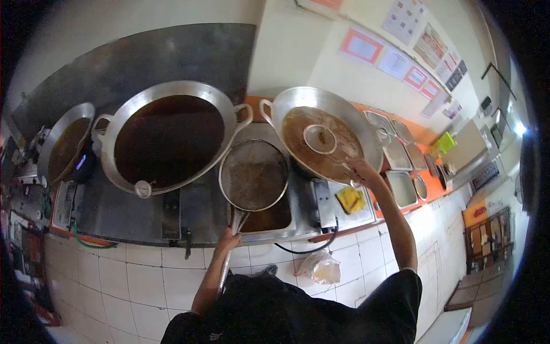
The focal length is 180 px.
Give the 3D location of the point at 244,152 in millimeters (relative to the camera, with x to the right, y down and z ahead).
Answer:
(-87, -80, 757)

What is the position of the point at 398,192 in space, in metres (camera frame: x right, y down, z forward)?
(0.864, 0.138, 0.891)

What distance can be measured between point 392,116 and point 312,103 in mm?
949

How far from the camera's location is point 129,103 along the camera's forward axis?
1.881 ft

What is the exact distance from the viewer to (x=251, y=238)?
0.63m

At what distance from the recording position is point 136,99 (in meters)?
0.59

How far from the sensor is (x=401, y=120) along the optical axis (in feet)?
3.84

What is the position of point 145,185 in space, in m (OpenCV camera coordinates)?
(-0.328, 0.039, 0.402)

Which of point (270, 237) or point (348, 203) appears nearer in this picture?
point (270, 237)

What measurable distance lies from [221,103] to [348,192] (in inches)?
30.72

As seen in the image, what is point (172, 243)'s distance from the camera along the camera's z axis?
0.59 meters

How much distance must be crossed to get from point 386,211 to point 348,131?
54.9cm

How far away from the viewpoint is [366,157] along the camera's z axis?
0.72 m

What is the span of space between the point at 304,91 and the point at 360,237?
1.62 m

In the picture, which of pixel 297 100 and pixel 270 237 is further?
pixel 297 100

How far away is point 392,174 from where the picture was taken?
0.89m

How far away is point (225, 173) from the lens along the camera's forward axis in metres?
0.71

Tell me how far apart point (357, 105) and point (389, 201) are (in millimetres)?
1044

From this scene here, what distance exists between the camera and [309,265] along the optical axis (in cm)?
132.5

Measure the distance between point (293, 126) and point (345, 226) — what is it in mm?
570
